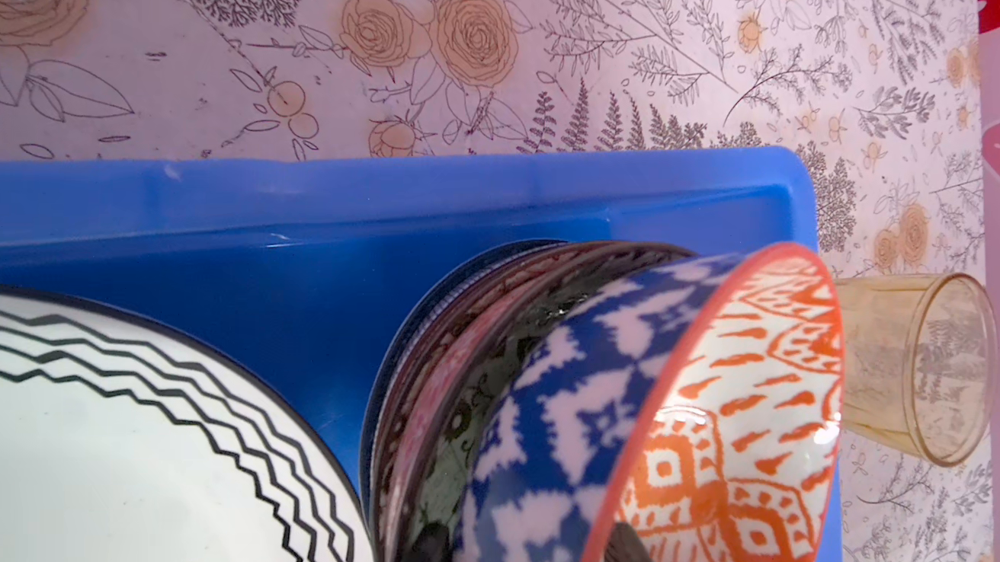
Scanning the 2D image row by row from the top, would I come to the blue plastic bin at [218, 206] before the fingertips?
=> yep
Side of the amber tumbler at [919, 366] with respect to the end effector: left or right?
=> right
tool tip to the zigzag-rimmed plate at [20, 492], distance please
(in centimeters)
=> roughly 14 centimeters
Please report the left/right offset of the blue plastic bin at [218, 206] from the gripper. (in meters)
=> left by 0.05 meters
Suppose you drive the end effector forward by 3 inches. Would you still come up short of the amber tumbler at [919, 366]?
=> yep
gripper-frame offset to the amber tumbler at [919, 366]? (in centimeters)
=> right by 17 centimeters, down by 5 centimeters and forward by 12 centimeters
